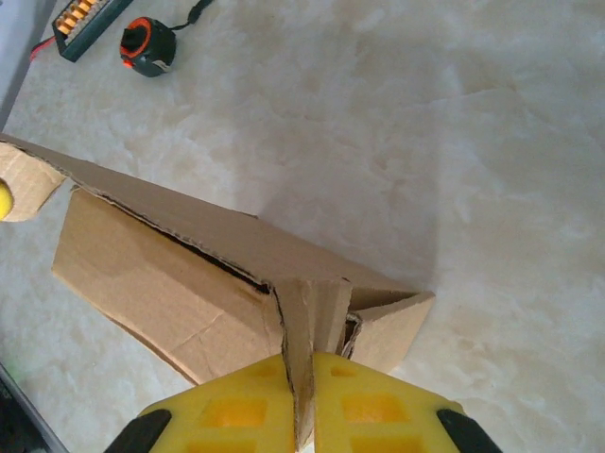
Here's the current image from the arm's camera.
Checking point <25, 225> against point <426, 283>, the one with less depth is point <426, 283>.
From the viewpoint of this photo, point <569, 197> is 220mm away.
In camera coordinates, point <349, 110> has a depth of 295mm.
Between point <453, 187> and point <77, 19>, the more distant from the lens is point <77, 19>.
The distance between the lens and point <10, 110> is 576mm.
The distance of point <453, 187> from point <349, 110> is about 103mm.
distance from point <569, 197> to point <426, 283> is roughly 98mm
